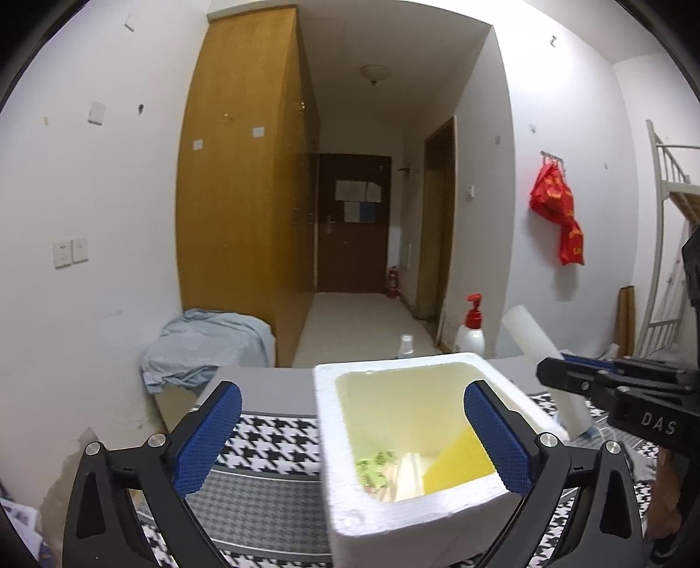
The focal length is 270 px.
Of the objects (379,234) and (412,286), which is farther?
(379,234)

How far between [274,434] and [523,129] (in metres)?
1.761

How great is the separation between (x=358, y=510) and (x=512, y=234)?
1.517 metres

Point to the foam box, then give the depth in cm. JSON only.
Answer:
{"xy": [420, 511], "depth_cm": 10.5}

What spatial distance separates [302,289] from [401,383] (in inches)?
94.21

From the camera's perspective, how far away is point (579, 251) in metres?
1.183

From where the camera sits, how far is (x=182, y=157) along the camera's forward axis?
3.682 ft

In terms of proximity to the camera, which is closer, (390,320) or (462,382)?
(462,382)

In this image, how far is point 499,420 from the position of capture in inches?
3.12

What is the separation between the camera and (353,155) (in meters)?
3.468

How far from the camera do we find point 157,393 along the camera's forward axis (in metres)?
0.932

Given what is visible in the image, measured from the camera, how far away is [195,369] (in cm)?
94.1

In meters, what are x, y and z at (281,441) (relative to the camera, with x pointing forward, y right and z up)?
(0.347, -0.103, -0.199)

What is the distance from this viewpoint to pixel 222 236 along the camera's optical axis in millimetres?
1282

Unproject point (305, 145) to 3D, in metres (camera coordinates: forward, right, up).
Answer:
(2.193, -0.438, 1.493)

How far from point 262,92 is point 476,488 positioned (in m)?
1.649

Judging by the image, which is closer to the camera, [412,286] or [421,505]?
[421,505]

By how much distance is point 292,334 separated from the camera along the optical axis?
199.3 centimetres
